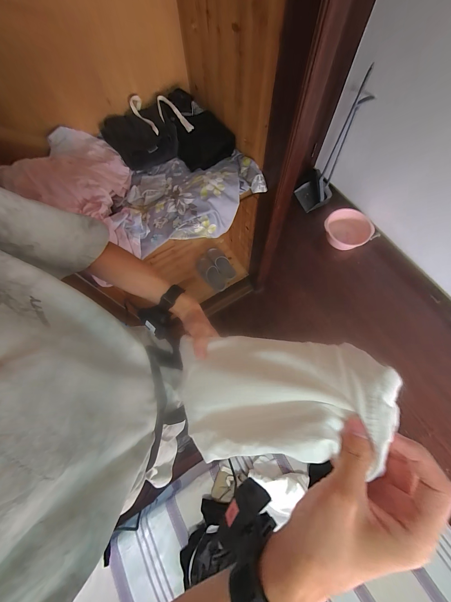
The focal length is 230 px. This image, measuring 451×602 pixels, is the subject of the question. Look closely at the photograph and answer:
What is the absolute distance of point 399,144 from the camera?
1.47m

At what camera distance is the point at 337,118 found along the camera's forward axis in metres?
1.52

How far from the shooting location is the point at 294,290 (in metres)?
1.74

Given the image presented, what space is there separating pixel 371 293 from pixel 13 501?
1822 millimetres

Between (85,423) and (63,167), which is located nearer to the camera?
(85,423)

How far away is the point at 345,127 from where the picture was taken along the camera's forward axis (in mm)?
1472

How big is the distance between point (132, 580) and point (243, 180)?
1477mm

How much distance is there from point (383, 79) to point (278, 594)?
1901mm

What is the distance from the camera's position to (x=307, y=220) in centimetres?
181.7

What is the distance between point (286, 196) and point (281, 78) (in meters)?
0.31

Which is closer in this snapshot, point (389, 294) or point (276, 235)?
point (276, 235)

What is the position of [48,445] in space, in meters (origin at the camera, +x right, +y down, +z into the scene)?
(-0.171, 0.139, 0.223)

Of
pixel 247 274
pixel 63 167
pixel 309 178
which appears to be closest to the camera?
pixel 63 167

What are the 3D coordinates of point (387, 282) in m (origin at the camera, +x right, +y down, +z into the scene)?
(1.081, -0.124, 1.545)

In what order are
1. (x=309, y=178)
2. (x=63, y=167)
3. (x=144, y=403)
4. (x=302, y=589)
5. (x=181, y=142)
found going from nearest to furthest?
1. (x=302, y=589)
2. (x=144, y=403)
3. (x=63, y=167)
4. (x=181, y=142)
5. (x=309, y=178)

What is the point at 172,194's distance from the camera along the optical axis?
2.758 feet

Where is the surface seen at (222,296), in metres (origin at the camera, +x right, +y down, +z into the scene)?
(-0.019, -0.033, 1.631)

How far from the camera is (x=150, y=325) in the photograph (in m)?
0.43

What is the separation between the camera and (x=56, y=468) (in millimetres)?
228

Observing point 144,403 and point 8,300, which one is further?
point 144,403

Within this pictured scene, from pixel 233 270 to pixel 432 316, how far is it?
1264 millimetres

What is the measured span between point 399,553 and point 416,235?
2146 mm

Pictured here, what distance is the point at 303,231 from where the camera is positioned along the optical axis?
1.83 metres
